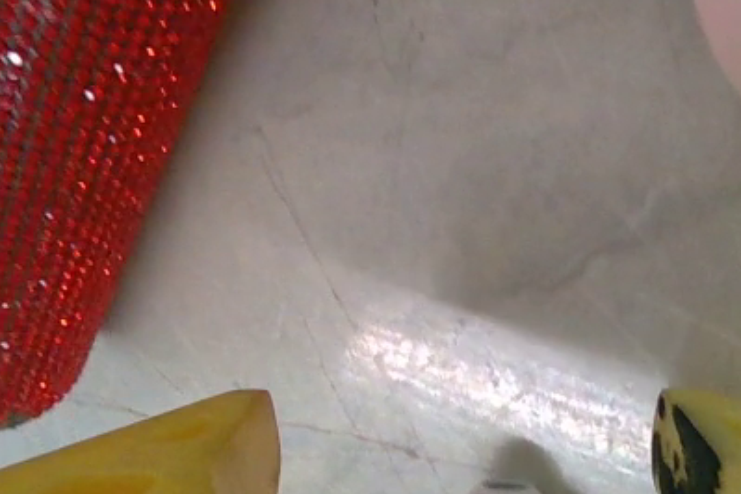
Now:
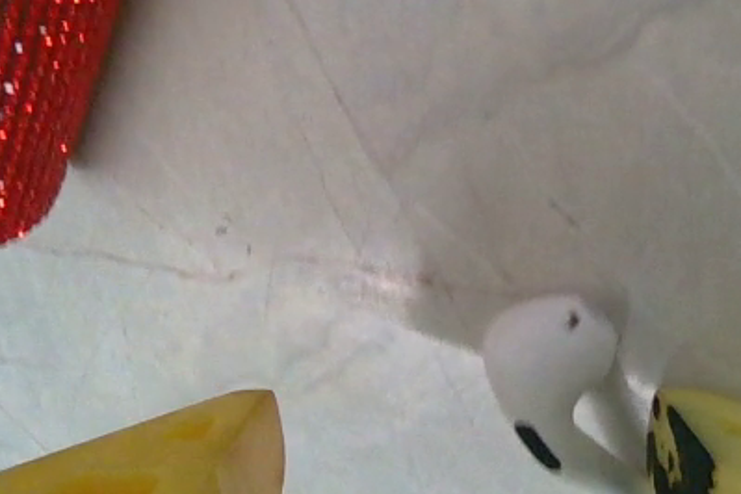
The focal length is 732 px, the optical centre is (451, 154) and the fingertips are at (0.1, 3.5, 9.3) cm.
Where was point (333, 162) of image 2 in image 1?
[330, 346]
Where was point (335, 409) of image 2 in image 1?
out of view
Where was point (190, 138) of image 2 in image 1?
[204, 315]
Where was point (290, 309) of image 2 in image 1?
[293, 468]
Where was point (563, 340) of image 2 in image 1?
out of view
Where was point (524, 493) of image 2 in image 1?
out of view
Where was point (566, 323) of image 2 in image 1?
out of view
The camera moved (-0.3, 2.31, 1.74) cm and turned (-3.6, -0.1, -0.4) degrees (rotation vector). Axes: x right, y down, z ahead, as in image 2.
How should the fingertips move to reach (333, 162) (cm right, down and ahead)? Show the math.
Match in image 1: (330, 346)
Lens distortion: small
With the camera's turn undone = (330, 346) rotated by (3.6, 0.1, 0.4) degrees = (332, 297)
Disparity in y = 297 - 162 = 135 px
Pixels from centre = 297 - 154 = 143 px
Depth = (focal length * move down - pixels from centre * move ahead) / disparity = (732 * 2.31 - 143 * 1.74) / 135 = (1690.92 - 248.82) / 135 = 1442.1 / 135 = 10.7 cm
Right of the camera = (x - centre x) * depth / focal length = (333 - 451) * 10.7 / 732 = -1.7 cm
Down from the camera = (y - centre y) * depth / focal length = (162 - 154) * 10.7 / 732 = 0.1 cm
From the fingertips = (right, down, depth) - fingertips = (-1.7, 0.1, 10.7) - (0.1, 3.5, 9.3) = (-1.8, -3.4, 1.4) cm
Would the fingertips close on that exact spot? no
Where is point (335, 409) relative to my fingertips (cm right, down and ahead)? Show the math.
Match in image 1: out of view, so can't triangulate
Depth by eye ≈ 11.8 cm
Right of the camera = (x - centre x) * depth / focal length = (335 - 451) * 11.8 / 732 = -1.9 cm
Down from the camera = (y - centre y) * depth / focal length = (409 - 154) * 11.8 / 732 = 4.1 cm
From the fingertips = (right, down, depth) - fingertips = (-1.9, 4.1, 11.8) - (0.1, 3.5, 9.3) = (-2.0, 0.6, 2.5) cm
Would the fingertips close on that exact spot? no
